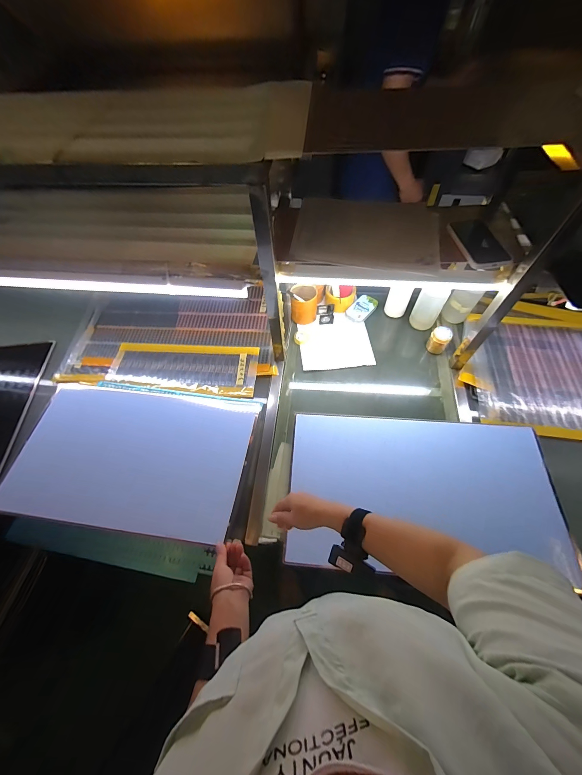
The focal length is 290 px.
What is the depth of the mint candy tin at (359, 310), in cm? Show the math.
Opposite edges: (371, 297), (351, 320)
Actual size ≈ 10.0 cm
Apparent size = √((371 − 351)² + (320 − 297)²) = 30 px
Distance = focal length × actual size ÷ apparent size = 290 × 10.0 ÷ 30 = 96.7 cm
